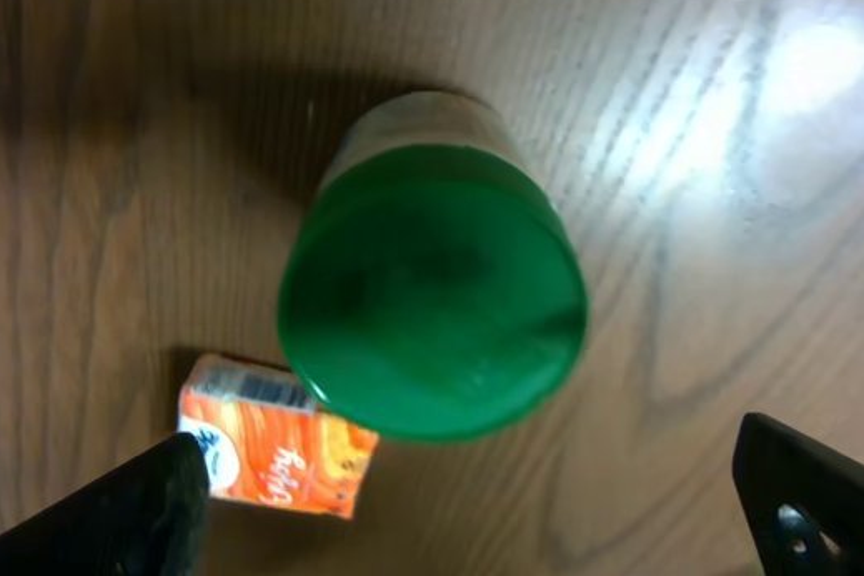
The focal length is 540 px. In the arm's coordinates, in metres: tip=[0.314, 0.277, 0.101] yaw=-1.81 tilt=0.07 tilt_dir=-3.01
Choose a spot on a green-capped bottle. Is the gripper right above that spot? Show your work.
Green-capped bottle: pixel (430, 302)
Where the gripper would land: (456, 392)
Offset right in the picture ≈ -0.005 m
Offset up in the picture ≈ 0.021 m
Picture right, in the arm's axes = (cos(yaw), sin(yaw)) = (cos(-1.81), sin(-1.81)) = (-0.237, -0.972)
Picture up, in the arm's axes = (-sin(yaw), cos(yaw)) = (0.972, -0.237)
Move = offset right × picture right + offset up × picture up = -0.005 × (-0.237, -0.972) + 0.021 × (0.972, -0.237) = (0.022, 0.000) m
Target = tip + move = (0.314, 0.277) + (0.022, 0.000) = (0.336, 0.277) m
Length of the move = √(0.022² + 0.000²) = 0.022 m
Lined up (within 0.02 m)? 0.022 ≥ 0.02, so no
